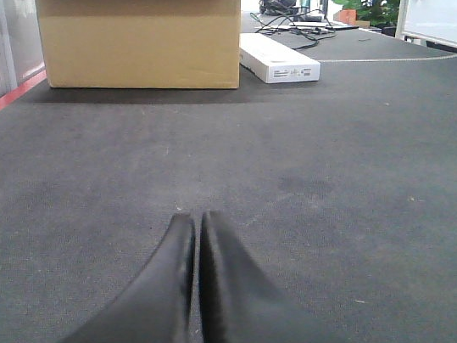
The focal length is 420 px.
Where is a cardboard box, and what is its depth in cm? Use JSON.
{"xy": [114, 33], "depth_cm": 95.0}
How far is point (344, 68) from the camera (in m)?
1.22
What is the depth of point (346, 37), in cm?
178.7
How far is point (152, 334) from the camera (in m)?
0.06
